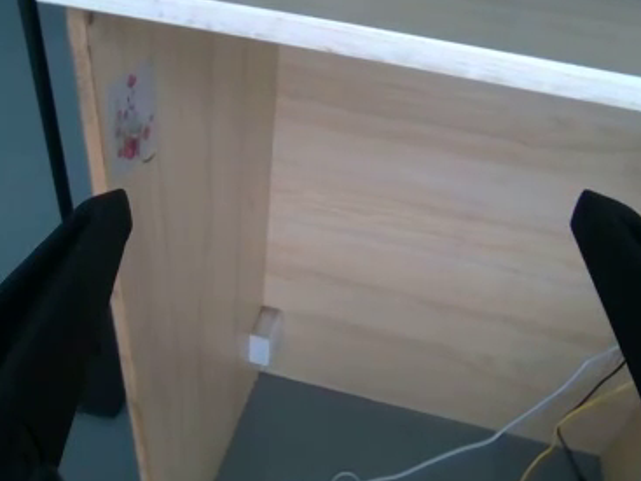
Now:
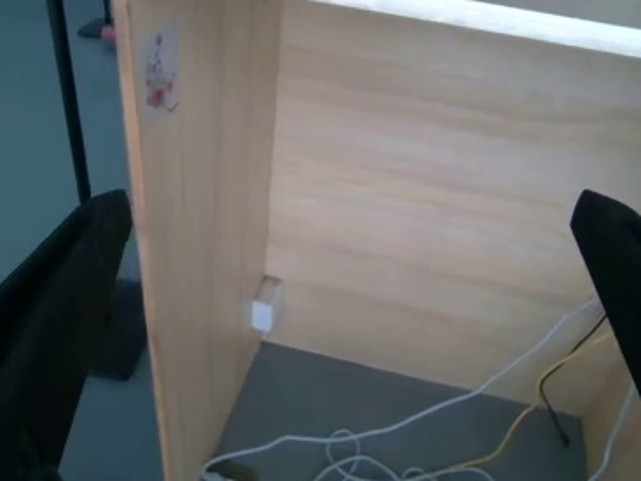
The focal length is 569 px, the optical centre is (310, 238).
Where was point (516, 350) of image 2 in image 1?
[532, 387]
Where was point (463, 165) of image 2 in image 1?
[478, 195]
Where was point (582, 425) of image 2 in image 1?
[601, 466]
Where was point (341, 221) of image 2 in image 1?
[344, 252]
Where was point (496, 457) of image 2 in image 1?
out of view
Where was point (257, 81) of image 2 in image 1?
[252, 108]
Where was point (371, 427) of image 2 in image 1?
[376, 469]
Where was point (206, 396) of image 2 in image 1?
[199, 444]
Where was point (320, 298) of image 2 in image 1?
[322, 330]
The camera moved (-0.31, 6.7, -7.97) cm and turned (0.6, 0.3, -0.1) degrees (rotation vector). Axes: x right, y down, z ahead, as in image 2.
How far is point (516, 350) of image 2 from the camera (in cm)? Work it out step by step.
Match in image 1: (532, 387)
Lens distortion: small
With the camera's turn undone = (532, 387) rotated by (-0.6, -0.3, 0.1) degrees = (529, 393)
Disparity in y = 393 - 350 = 43 px
Pixels from centre = 393 - 238 = 155 px
Depth = (focal length * move down - pixels from centre * move ahead) / disparity = (569 * 6.7 - 155 * (-7.97)) / 43 = (3812.3 - (-1235.35)) / 43 = 5047.65 / 43 = 117.4 cm
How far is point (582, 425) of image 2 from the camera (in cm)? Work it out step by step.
Match in image 1: (601, 466)
Lens distortion: small
With the camera's turn undone = (601, 466) rotated by (-0.6, -0.3, 0.1) degrees = (598, 473)
Disparity in y = 473 - 425 = 48 px
Pixels from centre = 473 - 238 = 235 px
Depth = (focal length * move down - pixels from centre * move ahead) / disparity = (569 * 6.7 - 235 * (-7.97)) / 48 = (3812.3 - (-1872.95)) / 48 = 5685.25 / 48 = 118.4 cm
